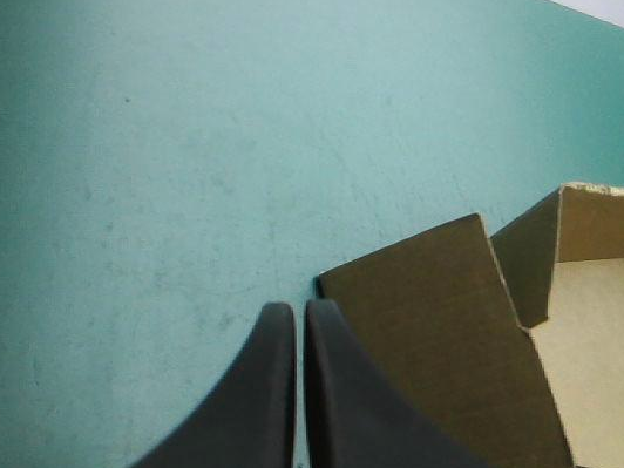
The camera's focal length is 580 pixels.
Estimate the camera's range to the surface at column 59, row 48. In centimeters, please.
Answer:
About 34.2 centimeters
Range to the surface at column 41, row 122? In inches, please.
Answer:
About 12.5 inches
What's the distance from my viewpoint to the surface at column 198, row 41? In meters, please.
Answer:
About 0.395 meters
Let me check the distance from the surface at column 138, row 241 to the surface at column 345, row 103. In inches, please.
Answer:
About 7.9 inches
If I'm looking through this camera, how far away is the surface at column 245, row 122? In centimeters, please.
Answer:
About 38.4 centimeters
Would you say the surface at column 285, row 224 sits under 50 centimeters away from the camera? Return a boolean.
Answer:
True
